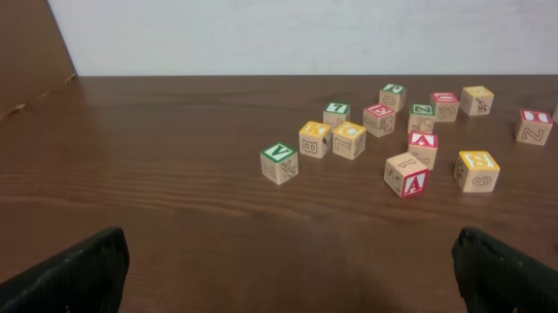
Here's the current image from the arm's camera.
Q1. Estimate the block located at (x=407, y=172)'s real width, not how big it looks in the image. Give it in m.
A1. Looks like 0.046 m.

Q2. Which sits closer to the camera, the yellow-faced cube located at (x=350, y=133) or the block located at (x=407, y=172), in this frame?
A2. The block is in front.

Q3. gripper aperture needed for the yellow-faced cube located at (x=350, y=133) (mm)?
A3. 40 mm

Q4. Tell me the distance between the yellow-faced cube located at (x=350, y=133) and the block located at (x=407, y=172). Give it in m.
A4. That's roughly 0.085 m.

